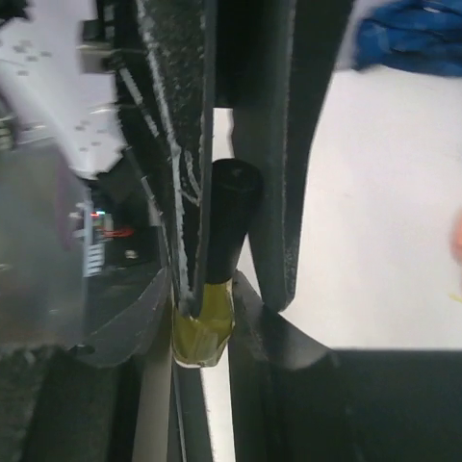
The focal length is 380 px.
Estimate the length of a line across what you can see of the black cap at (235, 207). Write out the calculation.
True size ≈ 3.4 cm
Opposite edges: (231, 277), (238, 159)
Apparent size = sqrt((238 - 231)^2 + (277 - 159)^2) = 118 px
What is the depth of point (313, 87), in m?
0.09
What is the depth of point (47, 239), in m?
0.65
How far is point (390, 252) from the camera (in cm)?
53.5
